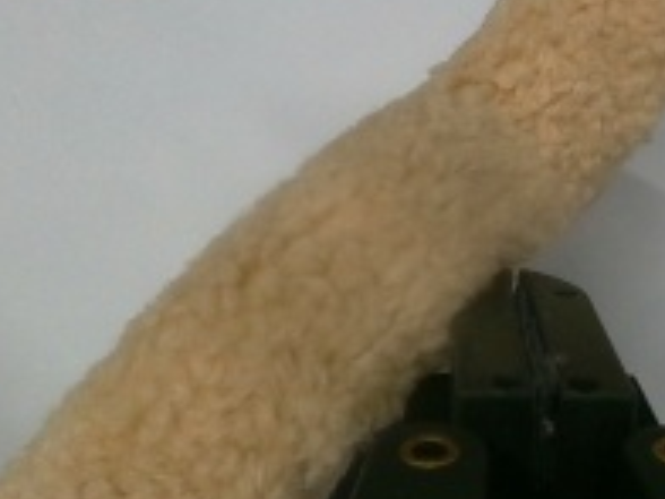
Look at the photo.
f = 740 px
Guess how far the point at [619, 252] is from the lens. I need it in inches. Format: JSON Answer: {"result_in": 9}
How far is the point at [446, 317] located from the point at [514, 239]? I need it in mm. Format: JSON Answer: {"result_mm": 19}
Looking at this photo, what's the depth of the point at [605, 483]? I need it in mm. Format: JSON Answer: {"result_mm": 73}
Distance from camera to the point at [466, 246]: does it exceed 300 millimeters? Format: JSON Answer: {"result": false}
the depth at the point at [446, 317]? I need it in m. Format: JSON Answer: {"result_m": 0.11}
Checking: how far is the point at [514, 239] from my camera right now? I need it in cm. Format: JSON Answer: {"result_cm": 12}
